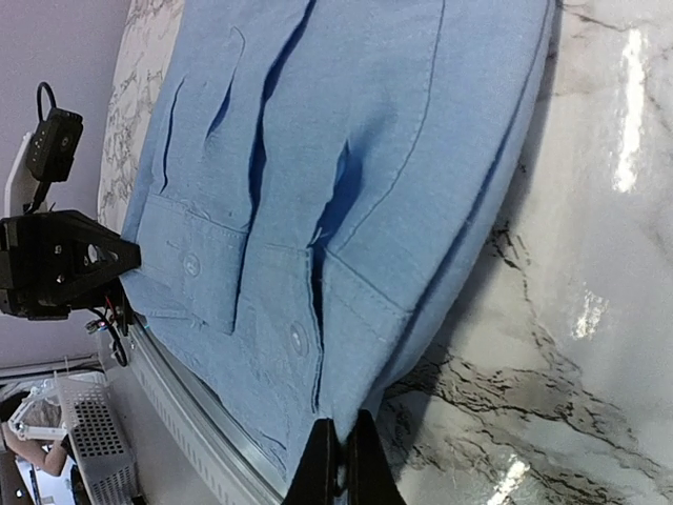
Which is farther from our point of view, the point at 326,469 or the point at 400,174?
the point at 400,174

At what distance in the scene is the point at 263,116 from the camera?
161 mm

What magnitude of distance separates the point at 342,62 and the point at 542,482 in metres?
0.160

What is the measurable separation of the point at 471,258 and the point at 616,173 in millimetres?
45

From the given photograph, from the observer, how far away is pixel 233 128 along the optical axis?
0.175m

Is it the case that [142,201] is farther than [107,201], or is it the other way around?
[107,201]

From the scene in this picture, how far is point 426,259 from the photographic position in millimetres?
96

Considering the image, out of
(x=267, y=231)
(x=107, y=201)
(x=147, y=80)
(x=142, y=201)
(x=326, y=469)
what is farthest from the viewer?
(x=107, y=201)

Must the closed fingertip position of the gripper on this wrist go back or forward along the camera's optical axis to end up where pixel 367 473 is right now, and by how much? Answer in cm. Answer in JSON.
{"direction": "back", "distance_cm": 2.9}

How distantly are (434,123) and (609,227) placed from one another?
0.057 m

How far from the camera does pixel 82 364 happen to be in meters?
0.595

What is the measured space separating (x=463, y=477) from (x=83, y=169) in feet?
2.232

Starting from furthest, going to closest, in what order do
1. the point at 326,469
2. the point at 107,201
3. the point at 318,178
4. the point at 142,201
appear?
the point at 107,201 > the point at 142,201 > the point at 318,178 > the point at 326,469

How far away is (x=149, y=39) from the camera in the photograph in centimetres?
33.2

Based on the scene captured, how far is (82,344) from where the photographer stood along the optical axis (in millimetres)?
597

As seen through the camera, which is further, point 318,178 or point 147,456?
point 147,456

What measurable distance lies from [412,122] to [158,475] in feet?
1.659

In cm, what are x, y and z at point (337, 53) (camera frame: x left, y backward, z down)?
(-0.4, -12.8, -7.7)

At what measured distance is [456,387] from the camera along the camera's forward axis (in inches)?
4.01

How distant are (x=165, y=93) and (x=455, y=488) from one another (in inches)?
12.44

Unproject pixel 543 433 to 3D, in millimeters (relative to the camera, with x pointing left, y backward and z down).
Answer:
(-61, -81, 52)

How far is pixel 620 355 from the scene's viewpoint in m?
0.067

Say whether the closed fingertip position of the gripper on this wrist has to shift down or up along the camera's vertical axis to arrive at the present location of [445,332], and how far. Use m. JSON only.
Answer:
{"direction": "up", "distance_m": 0.027}

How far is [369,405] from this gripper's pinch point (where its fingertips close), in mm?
17

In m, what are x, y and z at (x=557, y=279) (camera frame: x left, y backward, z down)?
(-0.059, -0.081, 0.008)

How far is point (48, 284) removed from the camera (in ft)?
0.676

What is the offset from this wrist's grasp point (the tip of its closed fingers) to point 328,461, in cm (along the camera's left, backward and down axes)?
(0.1, 2.4, -0.6)
